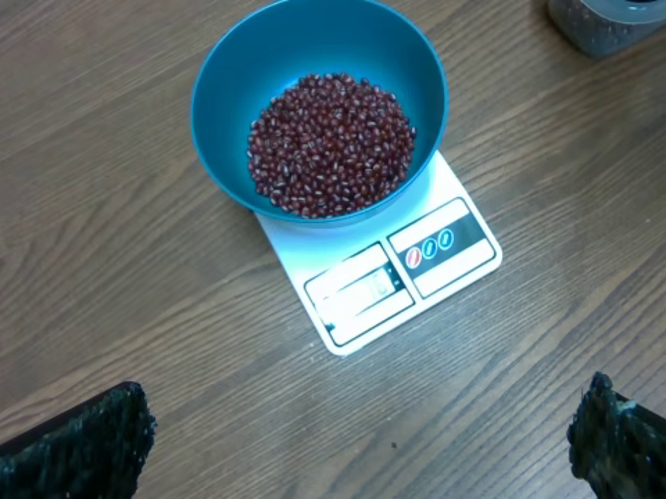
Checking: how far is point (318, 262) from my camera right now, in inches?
13.6
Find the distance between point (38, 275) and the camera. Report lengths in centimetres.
39.7
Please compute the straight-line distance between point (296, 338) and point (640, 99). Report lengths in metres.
0.356
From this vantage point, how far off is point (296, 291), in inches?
14.3
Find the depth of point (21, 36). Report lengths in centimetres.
47.0
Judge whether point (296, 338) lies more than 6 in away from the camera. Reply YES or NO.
YES
